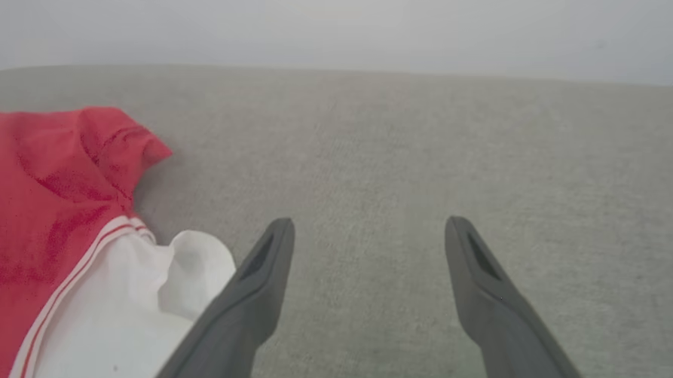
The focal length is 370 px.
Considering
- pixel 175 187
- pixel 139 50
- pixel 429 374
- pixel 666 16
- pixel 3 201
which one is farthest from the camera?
pixel 139 50

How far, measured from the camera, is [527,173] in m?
0.231

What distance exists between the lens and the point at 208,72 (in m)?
0.385

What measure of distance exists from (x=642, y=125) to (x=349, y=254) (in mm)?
225

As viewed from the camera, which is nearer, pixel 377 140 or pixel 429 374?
pixel 429 374

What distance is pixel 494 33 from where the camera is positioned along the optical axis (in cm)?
44.6

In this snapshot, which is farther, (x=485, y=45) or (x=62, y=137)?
(x=485, y=45)

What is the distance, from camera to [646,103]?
0.257 meters

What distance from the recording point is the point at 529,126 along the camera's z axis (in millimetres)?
258

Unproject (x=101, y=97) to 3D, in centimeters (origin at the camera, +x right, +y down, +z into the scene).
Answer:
(-24.1, -9.4, 38.8)

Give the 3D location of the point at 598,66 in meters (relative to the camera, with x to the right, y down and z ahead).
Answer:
(0.334, -0.156, 0.442)

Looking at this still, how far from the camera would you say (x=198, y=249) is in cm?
22.2

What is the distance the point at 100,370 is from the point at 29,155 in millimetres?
125

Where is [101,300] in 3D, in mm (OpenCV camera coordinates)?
(-128, 61, 213)

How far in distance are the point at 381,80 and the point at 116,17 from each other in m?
0.484

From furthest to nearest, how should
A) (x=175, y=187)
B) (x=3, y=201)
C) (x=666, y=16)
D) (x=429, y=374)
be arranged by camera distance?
1. (x=666, y=16)
2. (x=175, y=187)
3. (x=3, y=201)
4. (x=429, y=374)

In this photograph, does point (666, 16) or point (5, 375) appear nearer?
point (5, 375)

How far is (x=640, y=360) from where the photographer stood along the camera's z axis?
0.159 metres

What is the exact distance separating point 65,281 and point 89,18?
549mm

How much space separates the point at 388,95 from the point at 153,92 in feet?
0.779

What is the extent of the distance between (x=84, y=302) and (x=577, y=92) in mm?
360

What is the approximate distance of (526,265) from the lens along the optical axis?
19.4 cm

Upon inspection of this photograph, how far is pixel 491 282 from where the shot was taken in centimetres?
8.0
